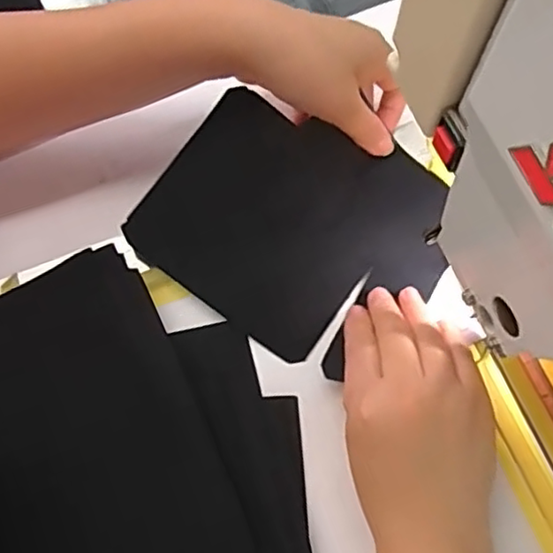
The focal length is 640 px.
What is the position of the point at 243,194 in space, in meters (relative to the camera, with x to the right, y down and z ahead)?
(-0.020, -0.049, 0.384)

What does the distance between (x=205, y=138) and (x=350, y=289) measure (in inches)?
4.89

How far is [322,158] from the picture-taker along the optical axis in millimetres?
390

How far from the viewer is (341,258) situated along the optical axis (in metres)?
0.382

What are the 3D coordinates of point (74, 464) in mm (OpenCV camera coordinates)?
(-106, 99, 336)

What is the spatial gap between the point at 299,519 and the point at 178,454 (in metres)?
0.074

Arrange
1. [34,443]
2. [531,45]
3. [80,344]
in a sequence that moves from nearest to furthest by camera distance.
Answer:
1. [531,45]
2. [34,443]
3. [80,344]

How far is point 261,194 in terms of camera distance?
385 millimetres

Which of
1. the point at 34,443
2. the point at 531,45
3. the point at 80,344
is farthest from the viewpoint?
the point at 80,344

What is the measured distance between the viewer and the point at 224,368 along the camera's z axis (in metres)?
0.361

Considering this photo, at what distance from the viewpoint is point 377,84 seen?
395 mm

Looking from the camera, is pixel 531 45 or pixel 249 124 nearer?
pixel 531 45

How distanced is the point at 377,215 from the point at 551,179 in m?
0.207

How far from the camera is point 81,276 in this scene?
377mm

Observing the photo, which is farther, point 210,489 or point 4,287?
point 4,287

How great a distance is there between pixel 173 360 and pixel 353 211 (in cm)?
13.8

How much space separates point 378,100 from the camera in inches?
16.11

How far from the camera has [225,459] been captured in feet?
1.144

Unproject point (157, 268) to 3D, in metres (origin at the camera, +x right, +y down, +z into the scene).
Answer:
(-0.071, -0.004, 0.384)

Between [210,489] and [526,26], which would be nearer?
[526,26]

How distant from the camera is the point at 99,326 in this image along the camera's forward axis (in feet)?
1.213

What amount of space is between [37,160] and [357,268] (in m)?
0.213

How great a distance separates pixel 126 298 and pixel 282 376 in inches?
3.98
